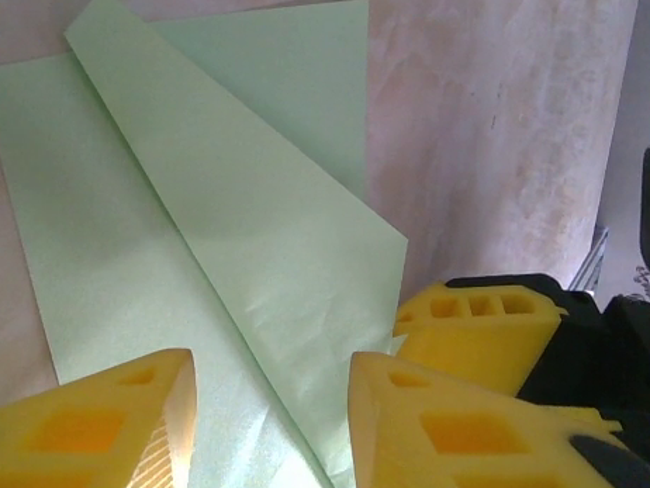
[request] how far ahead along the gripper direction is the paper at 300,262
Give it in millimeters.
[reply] Something like 53 millimeters.
